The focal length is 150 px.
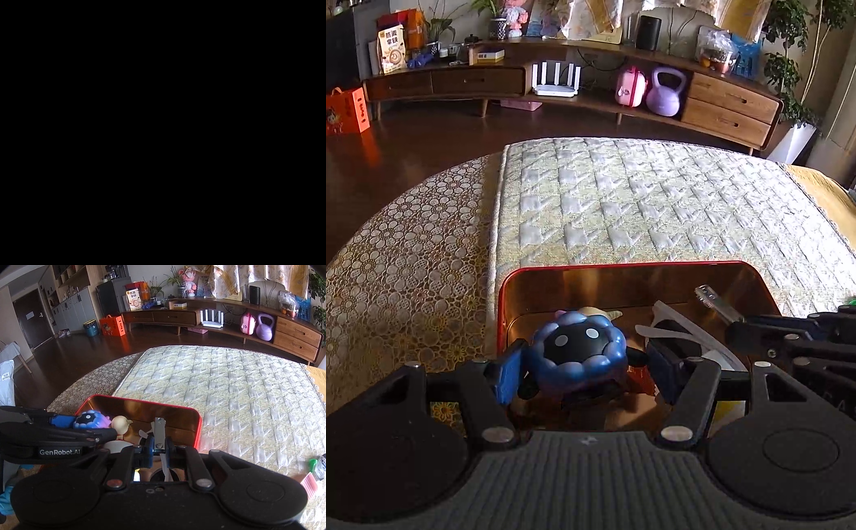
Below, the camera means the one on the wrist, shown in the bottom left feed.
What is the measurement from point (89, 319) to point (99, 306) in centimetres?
40.7

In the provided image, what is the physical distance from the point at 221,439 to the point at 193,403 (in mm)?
89

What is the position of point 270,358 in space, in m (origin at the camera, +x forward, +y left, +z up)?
(0.352, -0.332, 0.140)

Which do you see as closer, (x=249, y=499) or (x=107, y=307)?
(x=249, y=499)

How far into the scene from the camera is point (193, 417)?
0.19m

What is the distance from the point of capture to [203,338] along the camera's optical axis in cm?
159.3

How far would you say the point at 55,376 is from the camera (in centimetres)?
164.7

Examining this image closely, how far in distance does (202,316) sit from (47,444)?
5.875ft

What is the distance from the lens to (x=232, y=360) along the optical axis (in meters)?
0.36

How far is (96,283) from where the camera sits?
184.8cm

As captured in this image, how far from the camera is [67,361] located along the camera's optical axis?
1863 mm

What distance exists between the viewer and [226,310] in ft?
4.59

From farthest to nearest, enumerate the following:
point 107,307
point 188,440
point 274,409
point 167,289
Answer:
point 107,307 → point 167,289 → point 274,409 → point 188,440

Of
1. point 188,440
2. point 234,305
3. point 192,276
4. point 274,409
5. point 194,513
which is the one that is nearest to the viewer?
point 194,513

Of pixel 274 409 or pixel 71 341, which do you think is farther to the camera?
pixel 71 341

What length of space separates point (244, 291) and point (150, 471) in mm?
1794

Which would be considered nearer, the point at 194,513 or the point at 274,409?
the point at 194,513

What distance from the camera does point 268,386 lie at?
0.28 meters

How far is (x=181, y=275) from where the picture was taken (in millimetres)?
1298

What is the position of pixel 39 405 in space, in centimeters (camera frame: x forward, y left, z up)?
(128.0, 133.1, -0.9)

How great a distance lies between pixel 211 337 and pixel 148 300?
1.05 metres

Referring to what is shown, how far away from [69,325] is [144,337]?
2.64 meters

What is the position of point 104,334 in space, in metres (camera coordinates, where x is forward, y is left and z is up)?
(2.237, 0.934, 1.179)
